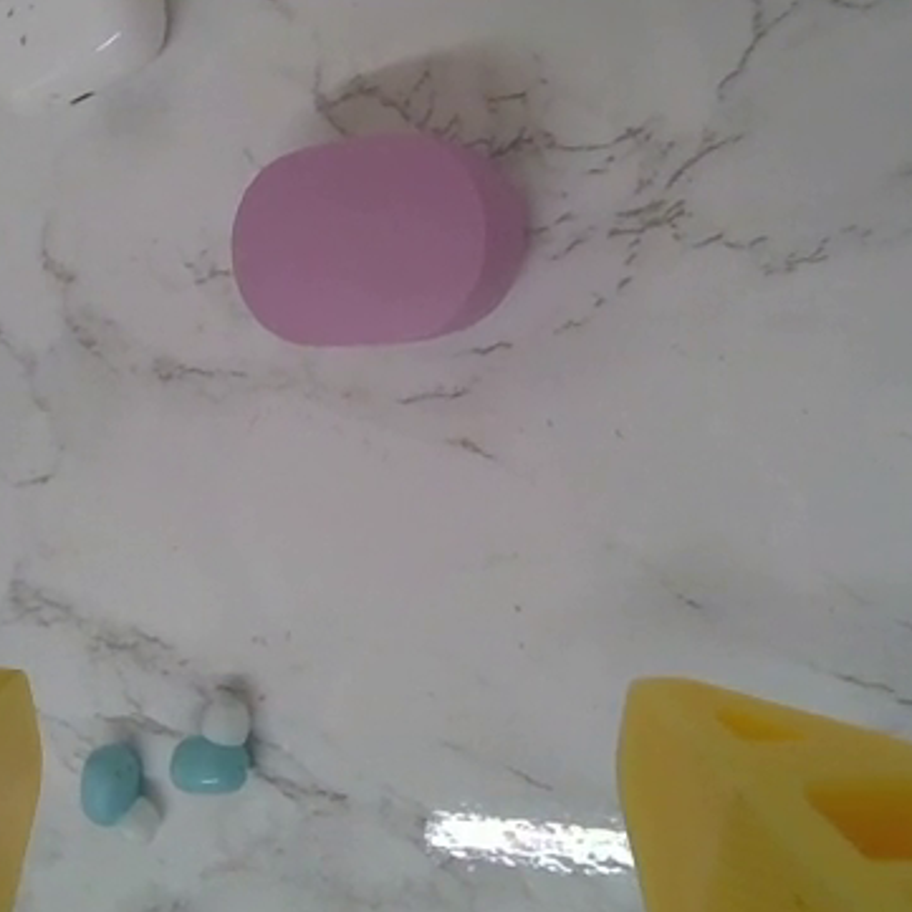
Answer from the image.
**Question:** Does the matte pink case @ 377,243 measure more than 6.3cm in width? True or false?
**Answer:** false

**Question:** Which way across the photo must the earbuds @ 216,766 be dragged so that it reaches the matte pink case @ 377,243? Answer right or left.
**Answer:** right

**Question:** To reach the matte pink case @ 377,243, which vertical direction in the picture must the earbuds @ 216,766 travel?
**Answer:** up

